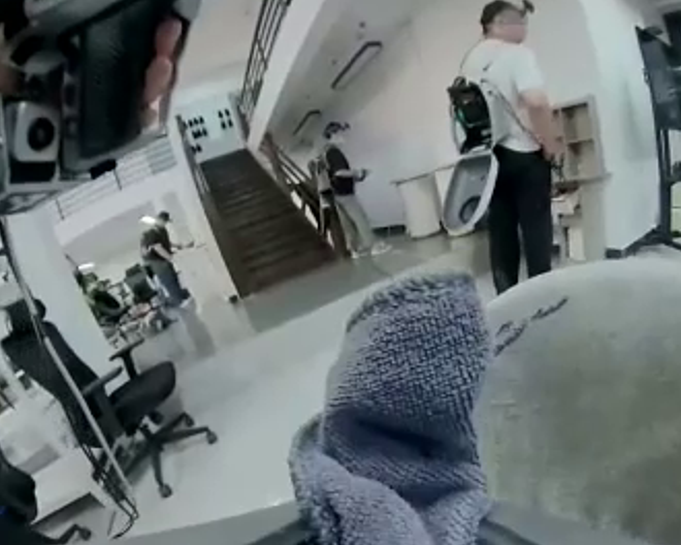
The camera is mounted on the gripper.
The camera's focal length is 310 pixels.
Query: is the spot at (236, 281) more distant from the lens than the spot at (578, 242)
True or false?
Result: True.
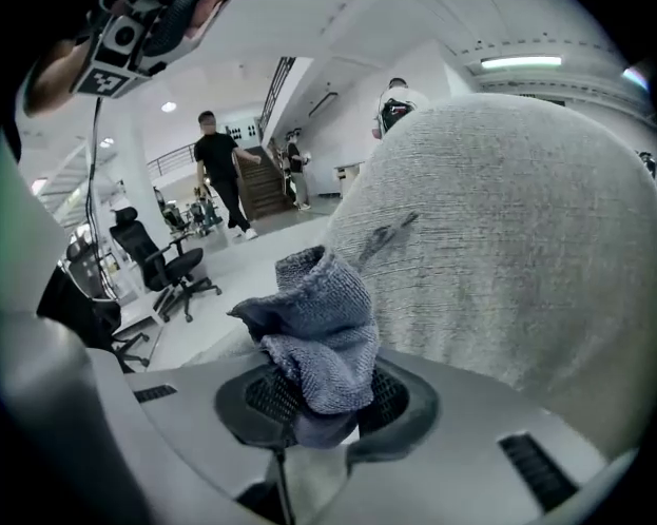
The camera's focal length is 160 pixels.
Query: is the spot at (204, 326) more distant from the lens than the spot at (247, 253)
True or false?
Result: False.
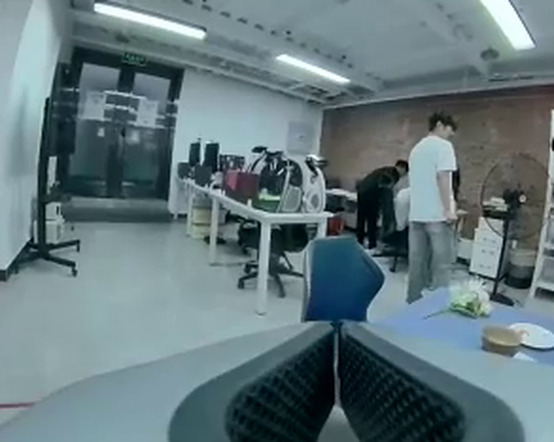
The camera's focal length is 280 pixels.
Query: is the spot at (171, 51) more distant from the lens than the spot at (490, 91)
True or false?
Result: True.
